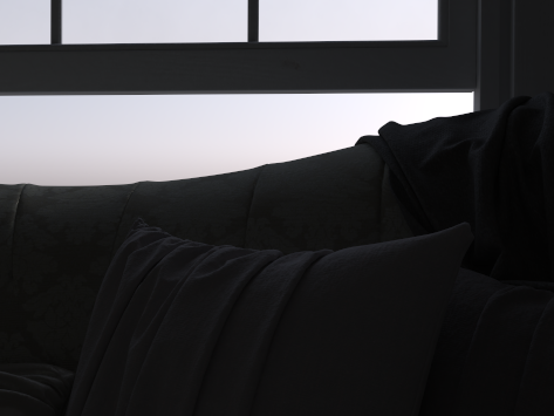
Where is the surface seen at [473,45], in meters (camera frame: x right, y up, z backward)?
(0.41, 0.34, -2.18)

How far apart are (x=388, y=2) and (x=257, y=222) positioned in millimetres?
822

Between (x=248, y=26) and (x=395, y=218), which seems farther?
(x=248, y=26)

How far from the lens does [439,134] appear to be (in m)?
1.62

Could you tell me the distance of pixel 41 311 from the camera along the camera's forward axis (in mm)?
1560

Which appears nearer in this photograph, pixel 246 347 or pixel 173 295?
pixel 246 347

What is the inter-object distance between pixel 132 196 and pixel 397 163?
433mm

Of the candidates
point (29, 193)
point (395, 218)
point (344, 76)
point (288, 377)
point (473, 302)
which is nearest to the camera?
point (288, 377)

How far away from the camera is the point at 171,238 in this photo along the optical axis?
1.44 metres

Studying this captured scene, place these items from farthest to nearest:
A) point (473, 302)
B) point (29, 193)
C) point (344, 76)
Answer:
point (344, 76) > point (29, 193) > point (473, 302)

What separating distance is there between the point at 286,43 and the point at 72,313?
2.91 feet

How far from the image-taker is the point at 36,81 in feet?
7.32

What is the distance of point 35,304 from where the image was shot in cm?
157

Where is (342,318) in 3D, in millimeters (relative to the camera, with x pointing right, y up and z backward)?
(75, -126, -1181)

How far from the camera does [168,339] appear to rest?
1242mm

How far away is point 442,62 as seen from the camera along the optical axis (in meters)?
2.19

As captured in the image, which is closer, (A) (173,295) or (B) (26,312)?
(A) (173,295)

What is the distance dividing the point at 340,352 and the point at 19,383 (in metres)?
0.51

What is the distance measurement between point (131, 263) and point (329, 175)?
1.26 feet

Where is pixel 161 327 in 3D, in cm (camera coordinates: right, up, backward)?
(-14, -15, -126)

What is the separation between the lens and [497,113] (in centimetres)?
160

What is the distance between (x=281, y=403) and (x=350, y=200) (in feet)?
1.62

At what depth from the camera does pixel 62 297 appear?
1.57 m
